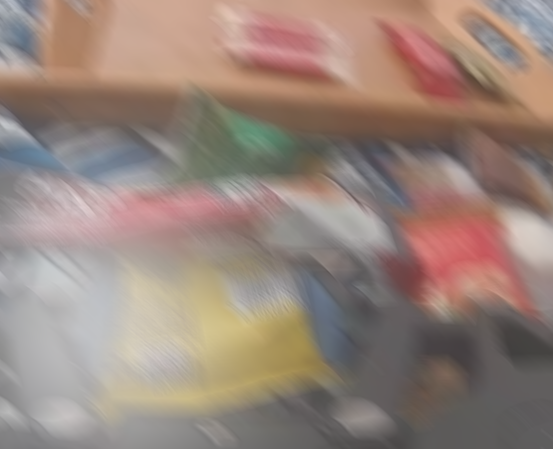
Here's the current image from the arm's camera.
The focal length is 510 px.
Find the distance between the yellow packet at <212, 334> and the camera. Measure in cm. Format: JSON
{"value_cm": 13.5}
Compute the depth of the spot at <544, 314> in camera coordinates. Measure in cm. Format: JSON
{"value_cm": 19.7}
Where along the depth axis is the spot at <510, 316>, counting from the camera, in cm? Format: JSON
{"value_cm": 9.4}
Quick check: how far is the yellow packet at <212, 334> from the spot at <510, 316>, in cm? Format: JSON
{"value_cm": 7.6}
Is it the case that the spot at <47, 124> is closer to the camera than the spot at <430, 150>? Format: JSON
{"value": true}
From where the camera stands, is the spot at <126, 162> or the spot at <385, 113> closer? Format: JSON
{"value": "spot at <126, 162>"}
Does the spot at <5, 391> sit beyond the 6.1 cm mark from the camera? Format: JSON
{"value": true}
